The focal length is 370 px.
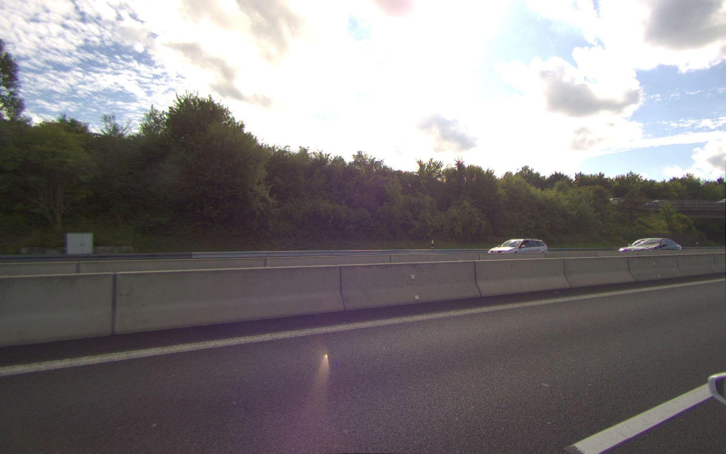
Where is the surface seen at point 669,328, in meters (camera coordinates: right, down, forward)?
(4.87, 1.52, 5.98)

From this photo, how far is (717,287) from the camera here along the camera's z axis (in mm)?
10754

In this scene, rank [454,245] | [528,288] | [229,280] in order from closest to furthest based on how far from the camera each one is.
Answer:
[229,280]
[528,288]
[454,245]

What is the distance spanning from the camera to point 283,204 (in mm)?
29742

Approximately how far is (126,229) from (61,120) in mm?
9421

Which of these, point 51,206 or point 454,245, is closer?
point 51,206

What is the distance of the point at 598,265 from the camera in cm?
1148

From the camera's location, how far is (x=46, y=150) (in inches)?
774

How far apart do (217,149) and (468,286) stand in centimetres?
2093

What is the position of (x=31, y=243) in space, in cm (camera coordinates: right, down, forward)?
(-1744, 68, 1945)

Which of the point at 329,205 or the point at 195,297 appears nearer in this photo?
the point at 195,297

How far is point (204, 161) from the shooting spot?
24537mm

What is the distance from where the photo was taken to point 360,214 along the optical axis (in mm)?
31189

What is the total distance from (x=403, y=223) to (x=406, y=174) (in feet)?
21.2

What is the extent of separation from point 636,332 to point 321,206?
24.0 metres

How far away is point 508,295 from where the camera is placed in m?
8.57

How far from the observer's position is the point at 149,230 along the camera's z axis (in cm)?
2356

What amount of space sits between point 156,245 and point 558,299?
22.0 meters

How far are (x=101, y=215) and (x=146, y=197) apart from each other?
9.56 feet

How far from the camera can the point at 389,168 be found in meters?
38.5

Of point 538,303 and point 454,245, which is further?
point 454,245

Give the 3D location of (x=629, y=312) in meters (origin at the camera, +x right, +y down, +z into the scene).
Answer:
(5.01, 1.51, 7.07)

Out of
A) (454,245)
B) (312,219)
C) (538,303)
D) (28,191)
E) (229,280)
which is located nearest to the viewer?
(229,280)
